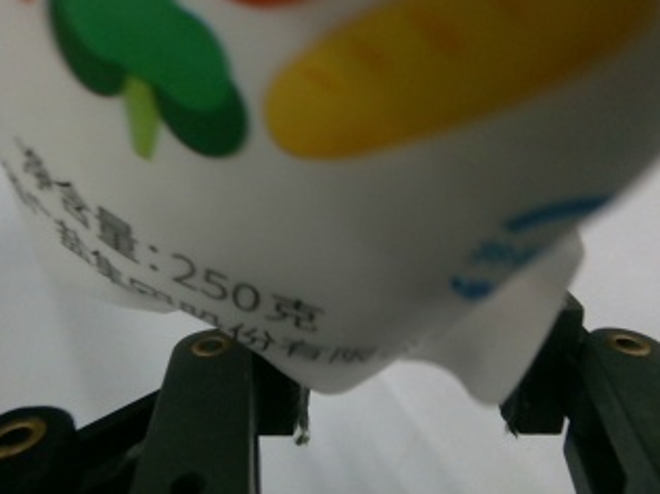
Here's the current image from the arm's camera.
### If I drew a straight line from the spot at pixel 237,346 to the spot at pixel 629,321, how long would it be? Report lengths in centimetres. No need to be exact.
15

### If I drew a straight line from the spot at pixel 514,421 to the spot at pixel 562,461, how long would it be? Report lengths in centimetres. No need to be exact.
7

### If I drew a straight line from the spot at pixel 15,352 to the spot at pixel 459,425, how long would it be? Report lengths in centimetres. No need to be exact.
16

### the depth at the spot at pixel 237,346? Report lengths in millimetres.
73

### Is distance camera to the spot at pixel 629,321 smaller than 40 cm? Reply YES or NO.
YES

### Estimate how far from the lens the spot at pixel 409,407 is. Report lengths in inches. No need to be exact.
6

